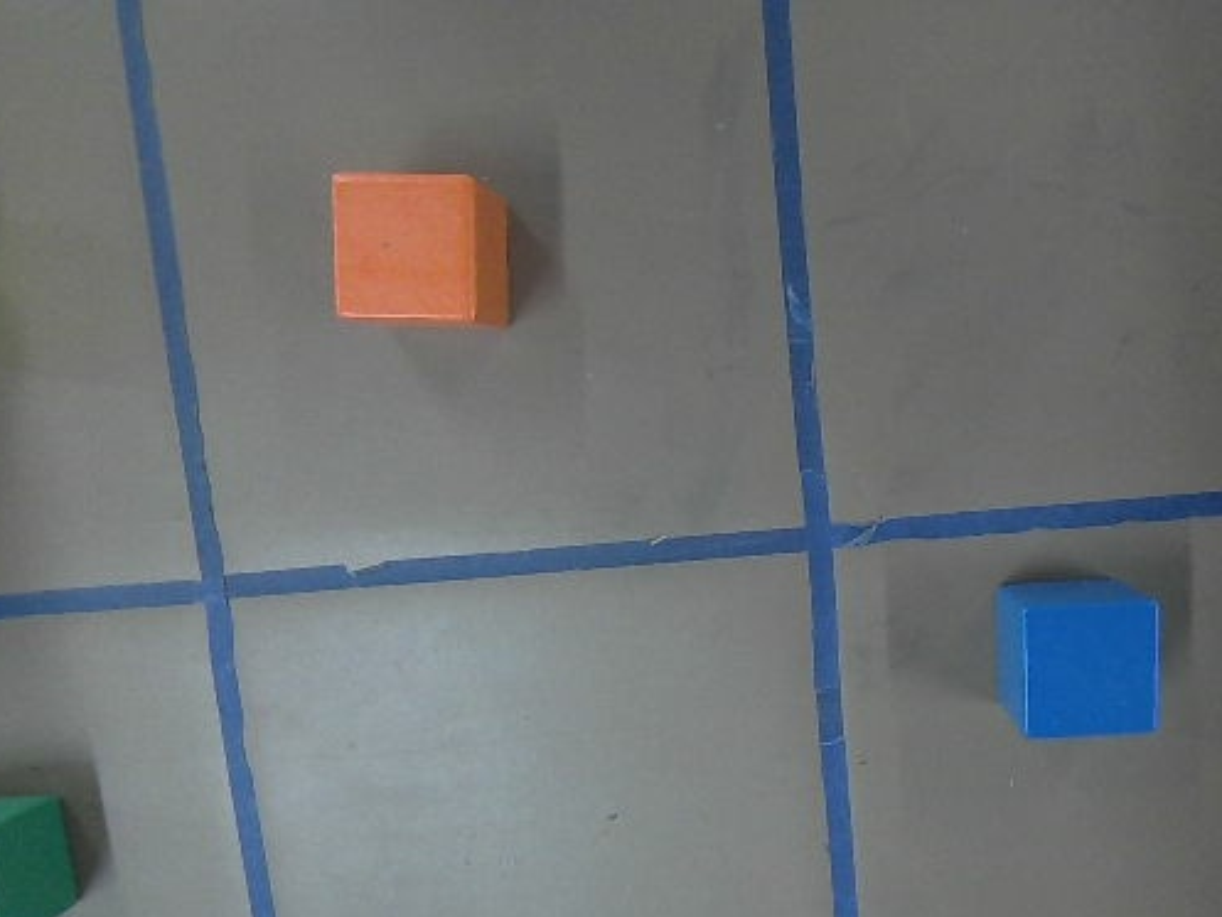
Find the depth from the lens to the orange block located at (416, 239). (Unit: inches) Estimated at 15.5 in.
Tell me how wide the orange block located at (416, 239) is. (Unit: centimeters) It's about 6.1 cm across.
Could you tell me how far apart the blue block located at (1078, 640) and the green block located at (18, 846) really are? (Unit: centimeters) That's roughly 42.1 cm.
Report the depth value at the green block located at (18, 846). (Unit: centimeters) That's 45.5 cm.
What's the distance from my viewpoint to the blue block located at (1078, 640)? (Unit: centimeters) Roughly 40.8 cm.
